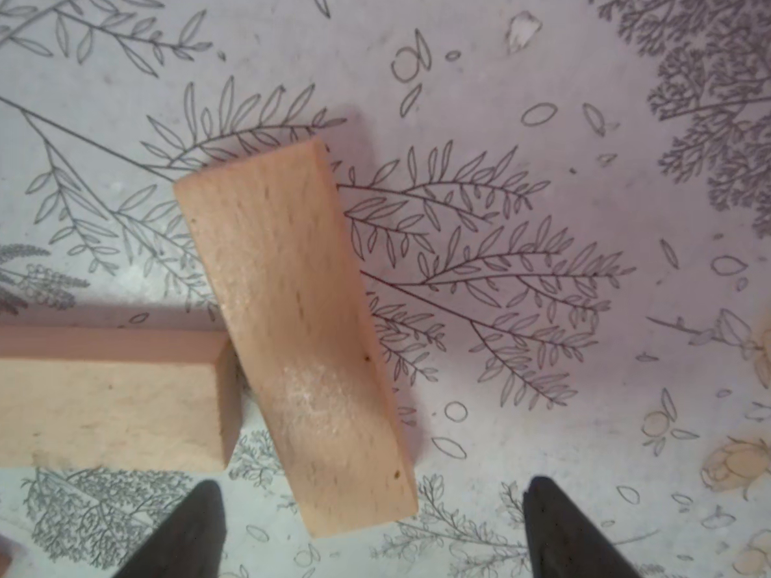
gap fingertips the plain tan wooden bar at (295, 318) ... 4.3 cm
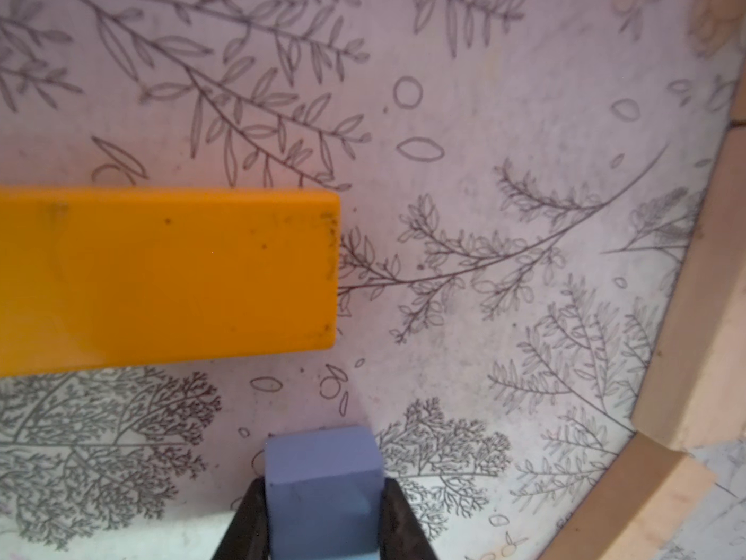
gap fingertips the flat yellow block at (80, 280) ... 7.6 cm
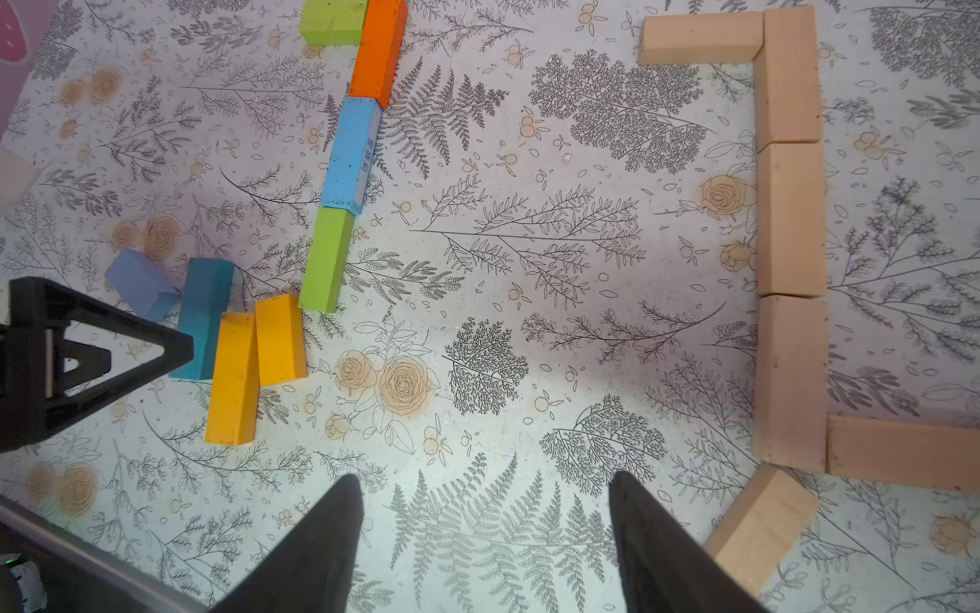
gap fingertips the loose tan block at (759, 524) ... 18.9 cm
